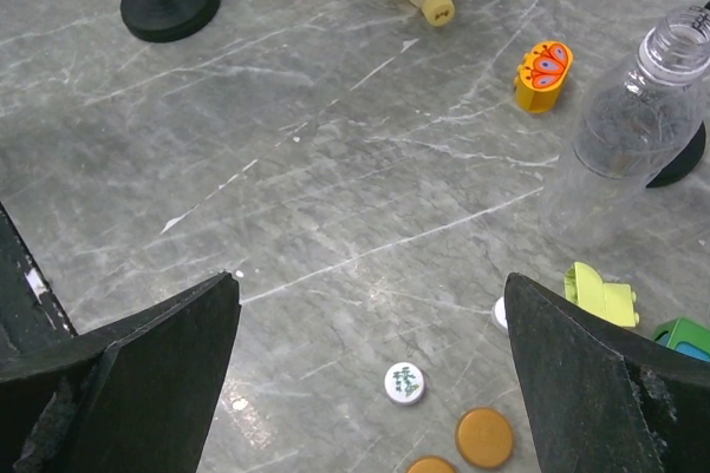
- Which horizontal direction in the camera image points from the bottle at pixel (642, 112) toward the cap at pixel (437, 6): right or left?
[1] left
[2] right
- [1]
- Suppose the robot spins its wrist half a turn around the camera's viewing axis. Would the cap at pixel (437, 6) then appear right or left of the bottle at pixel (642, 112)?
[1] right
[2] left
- [1]
